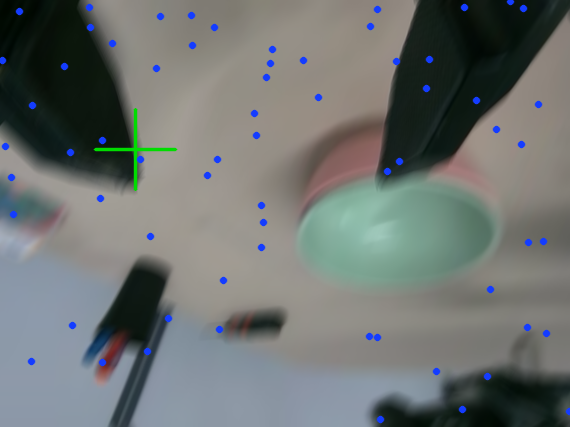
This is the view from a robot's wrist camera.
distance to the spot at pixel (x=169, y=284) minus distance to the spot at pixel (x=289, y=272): 128 millimetres
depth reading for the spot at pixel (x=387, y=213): 298 millimetres
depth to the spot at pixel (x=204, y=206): 388 millimetres
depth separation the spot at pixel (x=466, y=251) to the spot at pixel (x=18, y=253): 206 millimetres
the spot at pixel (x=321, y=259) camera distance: 284 millimetres
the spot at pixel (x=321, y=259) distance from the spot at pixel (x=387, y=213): 69 millimetres
